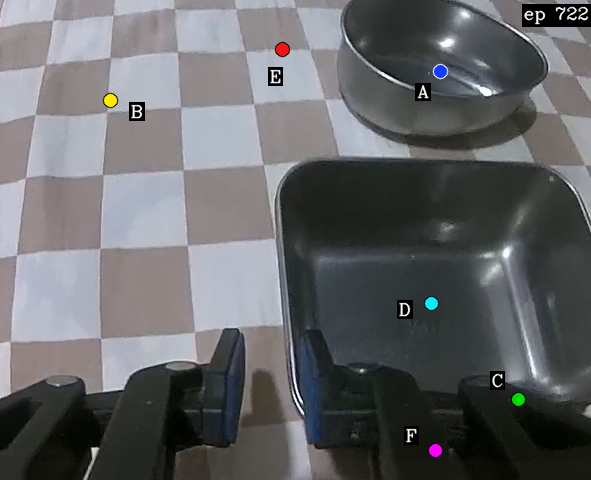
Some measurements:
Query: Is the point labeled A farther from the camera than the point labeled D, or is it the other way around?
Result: The point labeled A is farther.
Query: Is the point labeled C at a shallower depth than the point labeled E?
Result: yes
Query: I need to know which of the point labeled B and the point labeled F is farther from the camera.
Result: The point labeled B is the farther one.
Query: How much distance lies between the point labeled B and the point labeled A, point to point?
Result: About 185 mm.
